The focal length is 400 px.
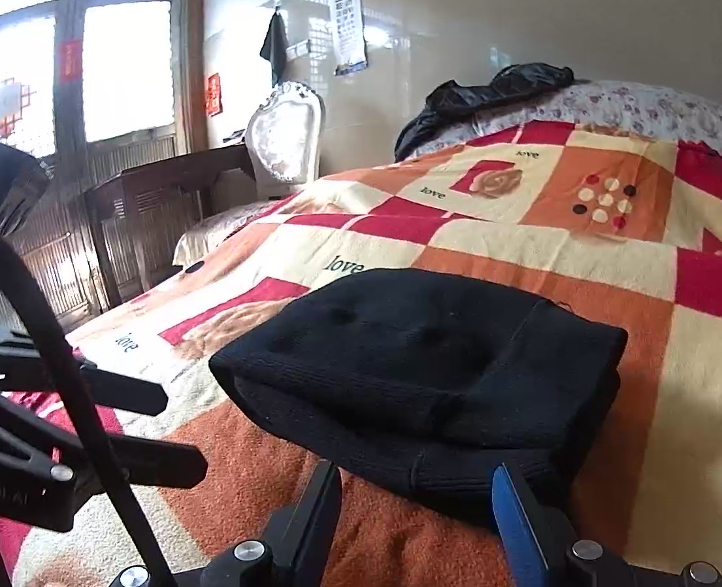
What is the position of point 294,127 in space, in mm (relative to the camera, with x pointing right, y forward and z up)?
(-304, 1667, 737)

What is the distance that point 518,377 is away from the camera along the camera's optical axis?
15.5cm

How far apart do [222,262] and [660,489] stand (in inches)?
22.30

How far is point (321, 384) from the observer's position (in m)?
0.175

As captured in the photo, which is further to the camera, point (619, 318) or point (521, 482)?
point (619, 318)

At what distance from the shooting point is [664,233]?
22.27 inches

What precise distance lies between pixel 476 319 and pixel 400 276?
0.222ft

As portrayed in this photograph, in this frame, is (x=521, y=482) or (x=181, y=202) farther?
(x=181, y=202)

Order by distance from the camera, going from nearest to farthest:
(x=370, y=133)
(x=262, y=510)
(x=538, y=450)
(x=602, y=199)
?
(x=538, y=450) < (x=262, y=510) < (x=602, y=199) < (x=370, y=133)

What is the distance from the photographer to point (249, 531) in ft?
0.503

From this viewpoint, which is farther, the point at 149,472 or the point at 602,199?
the point at 602,199

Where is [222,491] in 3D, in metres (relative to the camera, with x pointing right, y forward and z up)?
(-0.073, 0.178, -0.096)

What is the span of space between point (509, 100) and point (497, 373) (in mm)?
1056

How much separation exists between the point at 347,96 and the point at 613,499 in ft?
6.135

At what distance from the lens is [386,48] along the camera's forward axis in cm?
150.0

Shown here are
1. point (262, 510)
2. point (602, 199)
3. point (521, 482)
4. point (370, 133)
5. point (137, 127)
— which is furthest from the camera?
point (137, 127)

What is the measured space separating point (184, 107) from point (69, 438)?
2825 mm

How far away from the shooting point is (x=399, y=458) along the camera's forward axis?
0.456 ft

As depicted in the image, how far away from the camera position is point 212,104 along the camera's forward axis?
2369mm

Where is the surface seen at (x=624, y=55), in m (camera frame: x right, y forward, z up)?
(0.771, 0.914, 0.810)

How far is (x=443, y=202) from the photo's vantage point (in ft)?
2.493

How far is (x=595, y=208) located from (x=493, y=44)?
93.8 cm

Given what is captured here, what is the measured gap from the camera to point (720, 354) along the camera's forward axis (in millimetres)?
204
